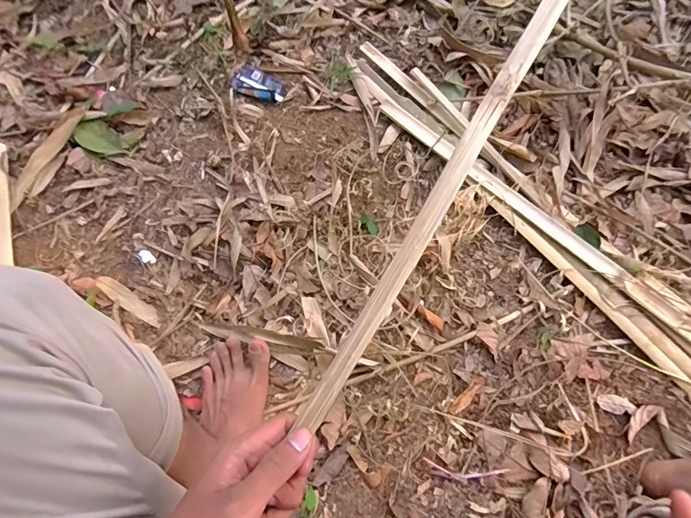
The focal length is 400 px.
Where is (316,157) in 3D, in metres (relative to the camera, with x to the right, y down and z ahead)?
(-0.051, -0.180, 0.705)

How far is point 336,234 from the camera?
67.1 cm

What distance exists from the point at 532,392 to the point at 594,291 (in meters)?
0.198

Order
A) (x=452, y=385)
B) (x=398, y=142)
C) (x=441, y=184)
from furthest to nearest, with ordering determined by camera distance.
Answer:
(x=398, y=142) → (x=452, y=385) → (x=441, y=184)

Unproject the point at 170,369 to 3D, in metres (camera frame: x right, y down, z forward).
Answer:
(-0.264, 0.167, 0.600)

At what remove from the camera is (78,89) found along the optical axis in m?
0.733

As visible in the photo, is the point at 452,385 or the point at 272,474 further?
the point at 452,385

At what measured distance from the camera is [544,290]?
66.3 centimetres

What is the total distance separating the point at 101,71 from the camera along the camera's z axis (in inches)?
29.52

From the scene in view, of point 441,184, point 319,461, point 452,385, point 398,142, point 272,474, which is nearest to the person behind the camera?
point 272,474

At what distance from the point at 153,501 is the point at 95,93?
0.719 meters

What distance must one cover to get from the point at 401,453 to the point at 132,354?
421 mm

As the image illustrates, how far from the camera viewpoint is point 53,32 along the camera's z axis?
2.554 feet

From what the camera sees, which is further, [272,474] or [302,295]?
[302,295]

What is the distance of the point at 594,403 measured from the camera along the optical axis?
0.620 m

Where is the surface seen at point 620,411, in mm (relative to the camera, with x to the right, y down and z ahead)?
(425, 235, 615)

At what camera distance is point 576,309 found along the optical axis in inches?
26.18

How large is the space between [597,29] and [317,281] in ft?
2.664

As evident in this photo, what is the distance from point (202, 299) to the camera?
65.0 cm

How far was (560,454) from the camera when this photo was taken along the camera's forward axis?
57.2 cm

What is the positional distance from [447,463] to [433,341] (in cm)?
17.6

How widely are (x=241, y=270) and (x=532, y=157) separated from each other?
55.4cm

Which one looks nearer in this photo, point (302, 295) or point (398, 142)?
point (302, 295)
